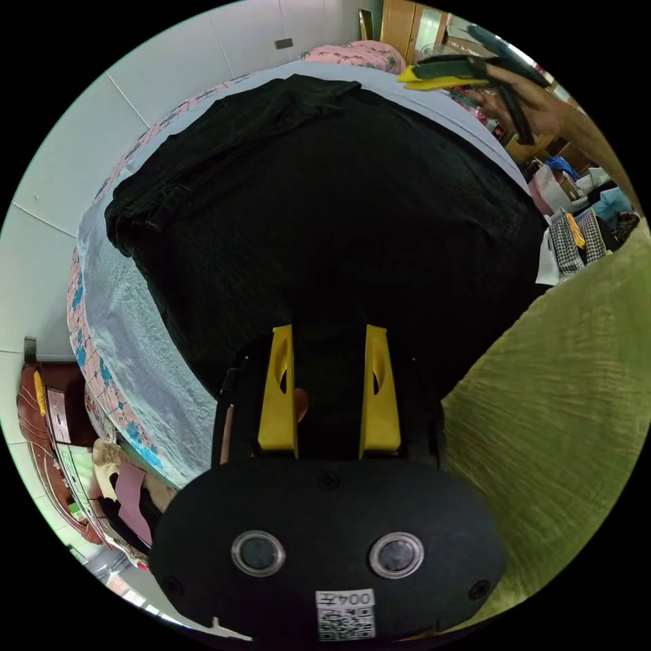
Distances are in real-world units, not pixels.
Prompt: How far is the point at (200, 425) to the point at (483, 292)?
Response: 50.3 centimeters

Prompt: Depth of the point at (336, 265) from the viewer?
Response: 25.2 centimeters

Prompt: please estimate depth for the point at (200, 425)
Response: 24.4 centimeters

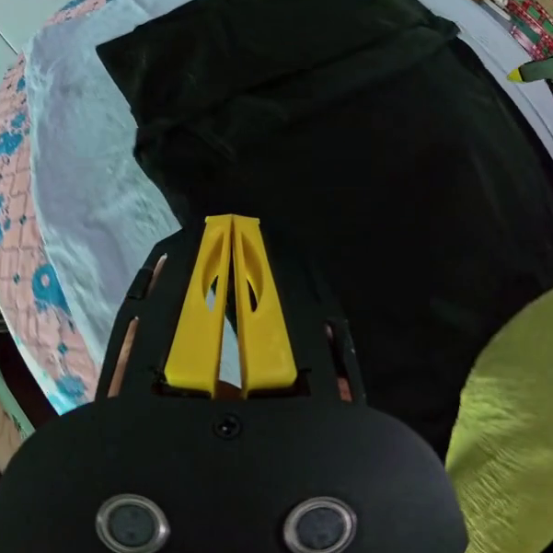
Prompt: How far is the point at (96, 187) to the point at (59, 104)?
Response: 25.3 centimeters

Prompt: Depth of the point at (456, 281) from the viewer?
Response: 35.4 centimeters

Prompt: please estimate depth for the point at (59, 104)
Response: 32.2 centimeters

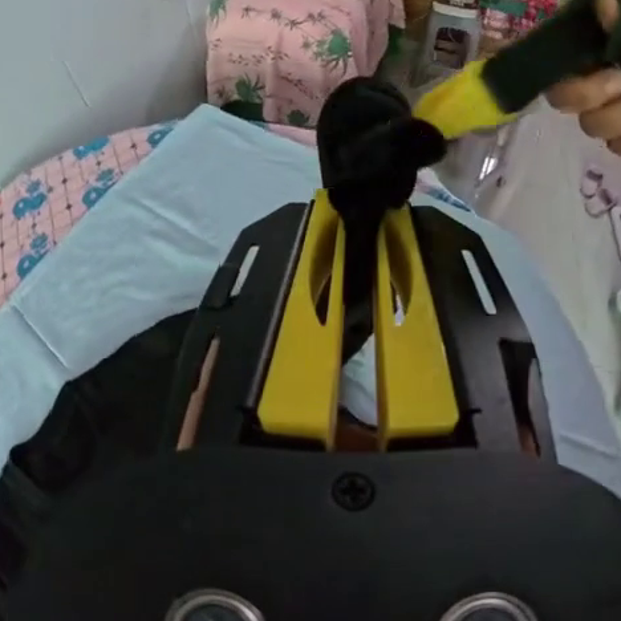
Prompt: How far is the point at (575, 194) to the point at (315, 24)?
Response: 174.7 centimeters

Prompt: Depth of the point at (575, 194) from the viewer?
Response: 178.0 centimeters

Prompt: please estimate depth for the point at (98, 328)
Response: 65.5 centimeters

